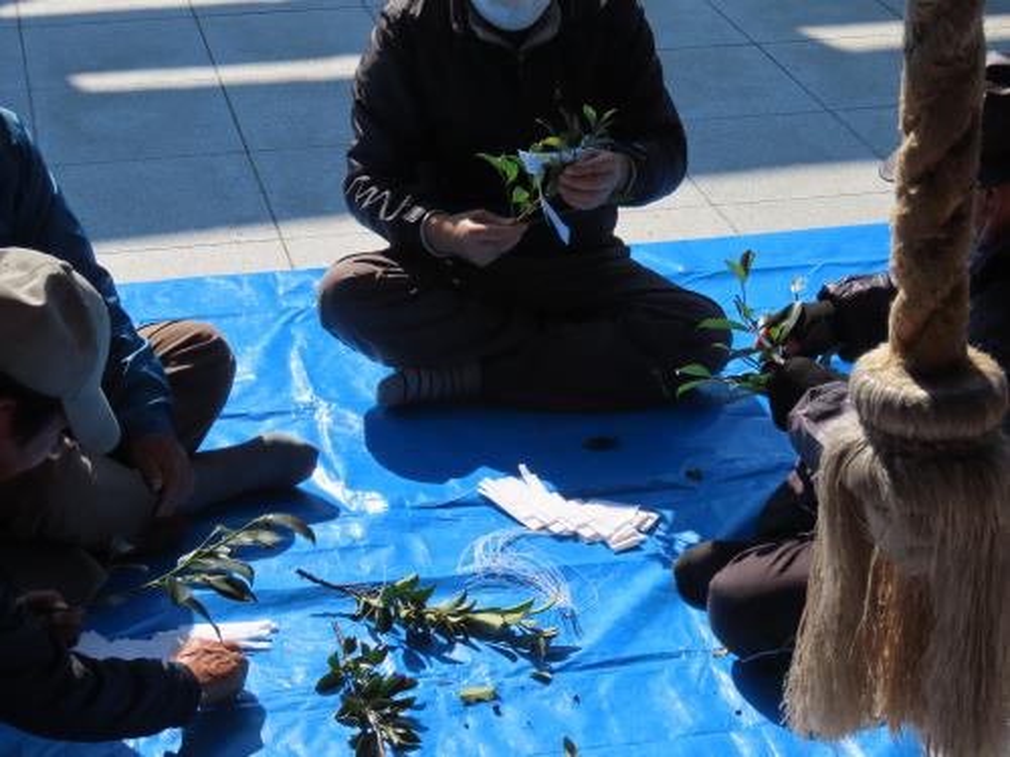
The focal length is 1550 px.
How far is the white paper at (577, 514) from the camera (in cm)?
287.1
